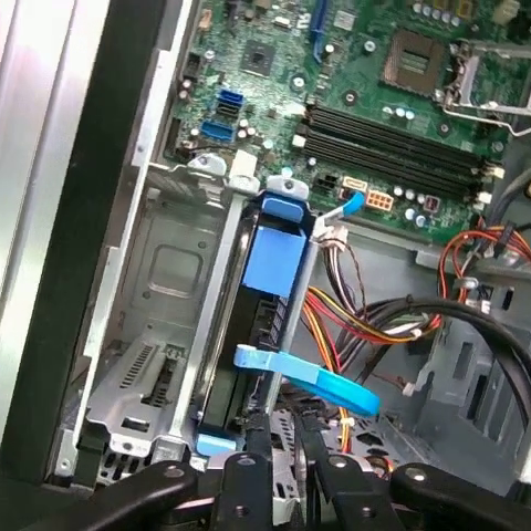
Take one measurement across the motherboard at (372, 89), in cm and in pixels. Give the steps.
Real span ≈ 23.9 cm
Endpoints: (193, 39), (512, 128)
Span in the image = √((512 − 193)² + (128 − 39)²) = 331 px
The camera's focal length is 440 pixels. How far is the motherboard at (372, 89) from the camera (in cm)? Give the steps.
Distance = focal length × real span / span in the image = 440 × 23.9 / 331 = 31.8 cm
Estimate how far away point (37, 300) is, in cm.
16.3
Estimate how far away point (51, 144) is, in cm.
32.5
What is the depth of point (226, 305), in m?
0.194
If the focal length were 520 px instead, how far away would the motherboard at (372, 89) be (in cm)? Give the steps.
Distance = focal length × real span / span in the image = 520 × 23.9 / 331 = 37.5 cm
